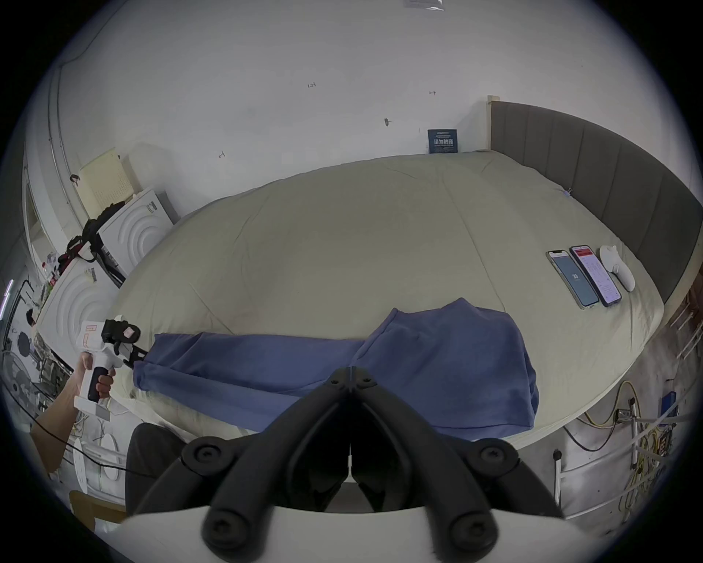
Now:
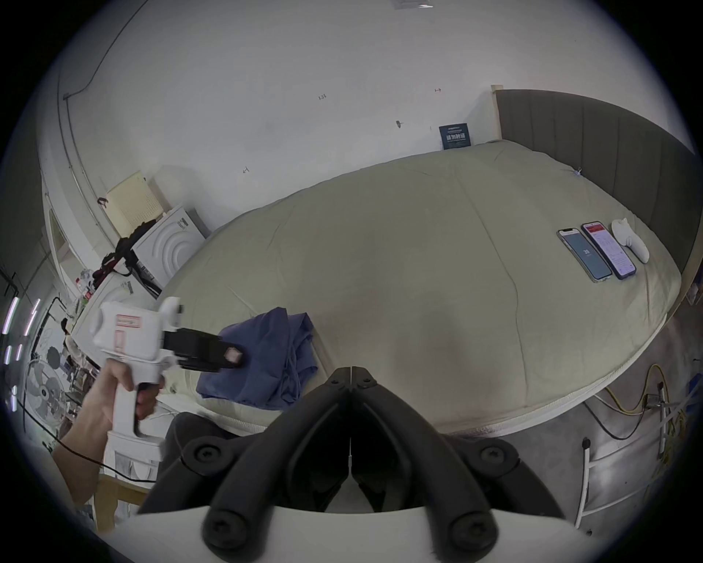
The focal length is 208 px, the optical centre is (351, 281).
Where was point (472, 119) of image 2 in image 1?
[463, 126]
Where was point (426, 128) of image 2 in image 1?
[414, 130]
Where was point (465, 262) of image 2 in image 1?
[452, 277]
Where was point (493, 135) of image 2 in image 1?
[482, 145]
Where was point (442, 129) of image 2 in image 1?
[430, 132]
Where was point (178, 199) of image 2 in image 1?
[150, 181]
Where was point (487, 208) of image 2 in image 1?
[475, 219]
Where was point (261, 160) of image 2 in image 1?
[239, 145]
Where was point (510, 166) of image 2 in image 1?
[499, 179]
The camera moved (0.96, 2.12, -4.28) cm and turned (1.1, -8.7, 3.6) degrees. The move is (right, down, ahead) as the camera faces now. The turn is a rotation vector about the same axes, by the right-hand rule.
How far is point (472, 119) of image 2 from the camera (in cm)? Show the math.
In image 1: (463, 126)
Lens distortion: too large to triangulate
Estimated depth: about 80.5 cm
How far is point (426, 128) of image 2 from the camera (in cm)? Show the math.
In image 1: (414, 130)
Lens distortion: too large to triangulate
Estimated depth: about 89.9 cm
